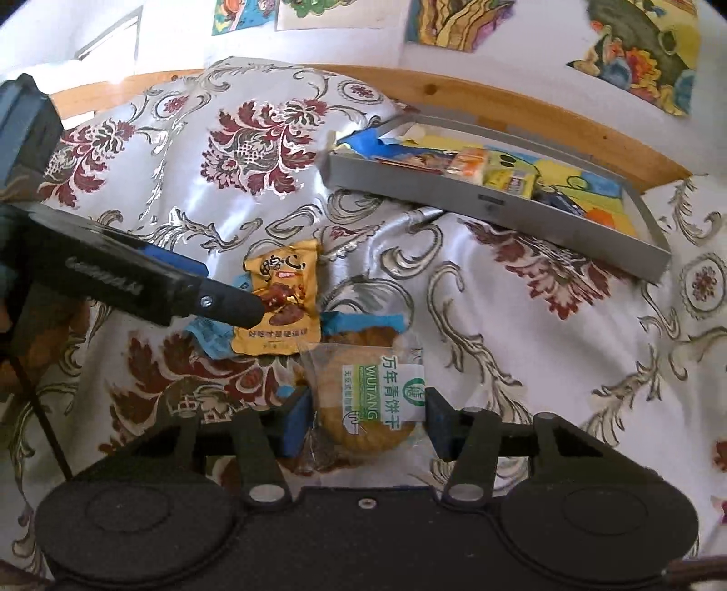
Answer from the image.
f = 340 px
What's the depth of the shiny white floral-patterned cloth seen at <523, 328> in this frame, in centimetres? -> Approximately 21.9 centimetres
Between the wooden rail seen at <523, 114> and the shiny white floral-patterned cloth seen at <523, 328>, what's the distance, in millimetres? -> Approximately 386 millimetres
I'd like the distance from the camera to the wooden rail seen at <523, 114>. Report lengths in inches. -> Approximately 16.1 inches
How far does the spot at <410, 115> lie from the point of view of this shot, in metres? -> Approximately 0.464 metres
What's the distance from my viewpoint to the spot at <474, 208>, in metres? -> Approximately 0.285 metres
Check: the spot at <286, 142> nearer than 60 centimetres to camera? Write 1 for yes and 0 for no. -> 1
